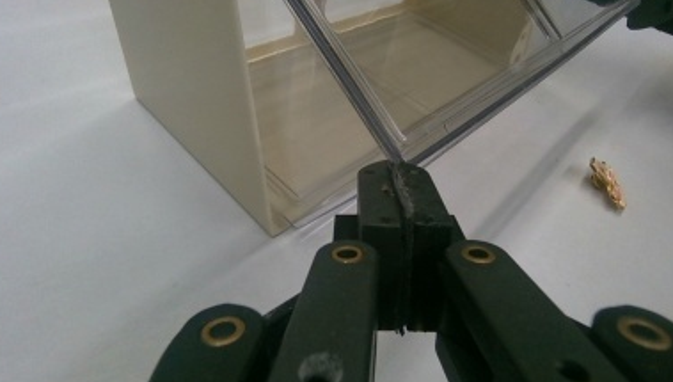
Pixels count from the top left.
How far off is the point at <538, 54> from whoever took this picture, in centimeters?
16.8
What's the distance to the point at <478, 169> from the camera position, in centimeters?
22.7
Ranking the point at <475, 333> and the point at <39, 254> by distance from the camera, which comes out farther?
point at <39, 254>
